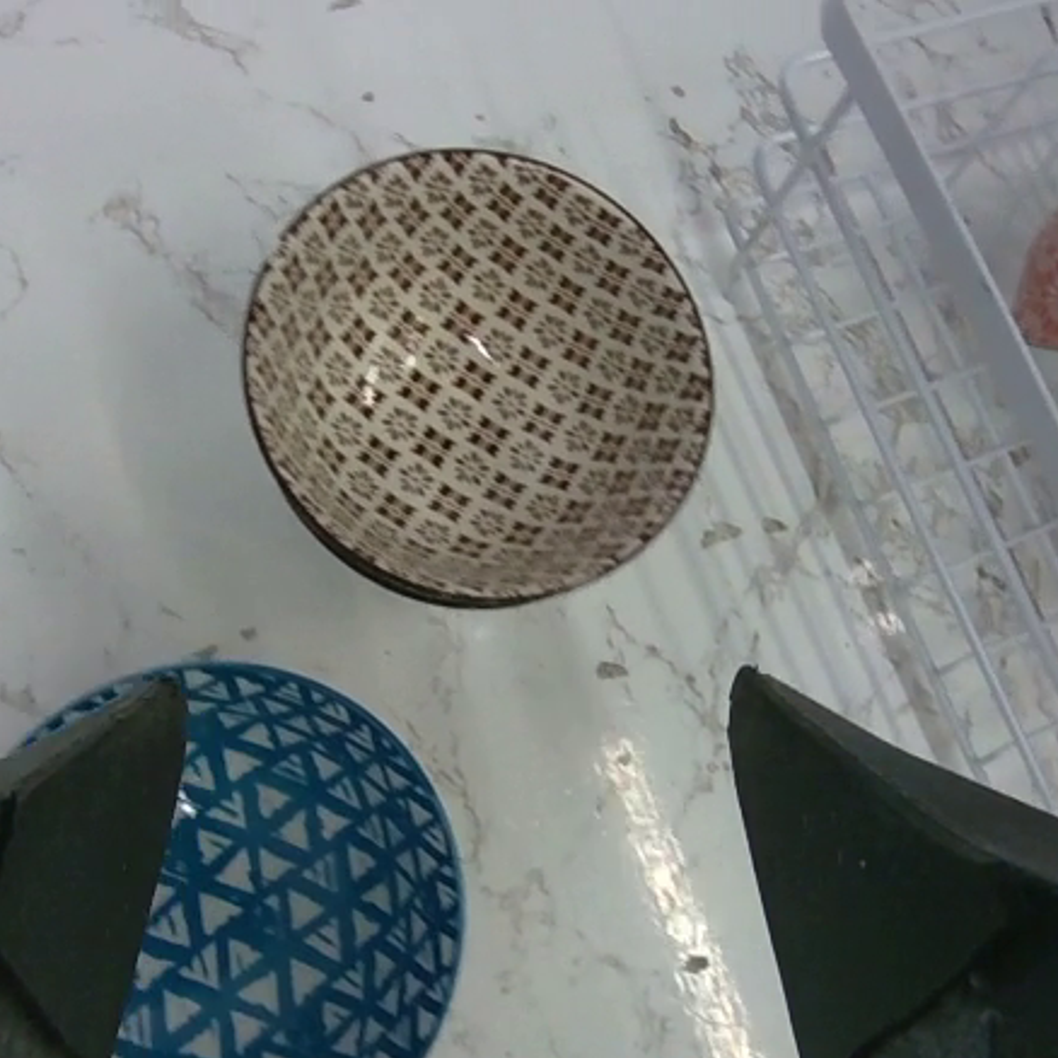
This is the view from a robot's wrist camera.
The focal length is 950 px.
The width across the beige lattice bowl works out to 11.6 centimeters.
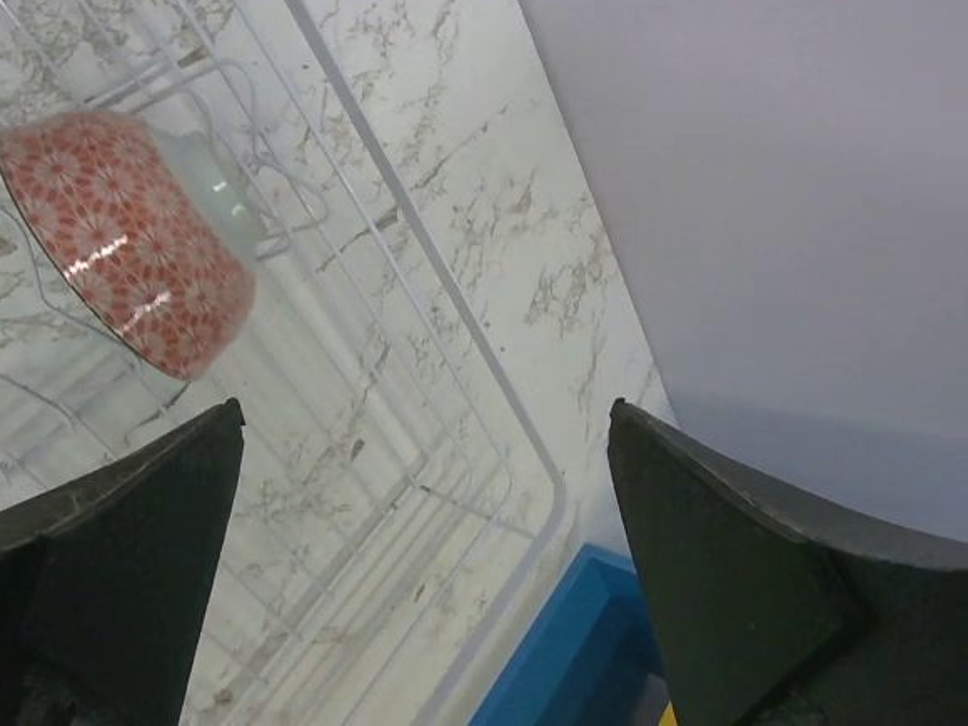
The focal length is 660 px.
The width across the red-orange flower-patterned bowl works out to 5.0 centimeters.
